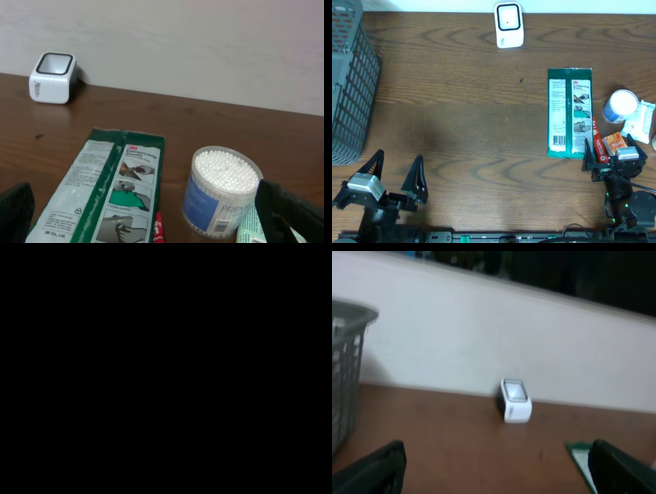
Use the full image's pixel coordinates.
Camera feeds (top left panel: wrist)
the cotton-swab tub near 223,188 horizontal side vs hand ... Right.
axial distance tip to the cotton-swab tub near 223,188 ... 4.3in.
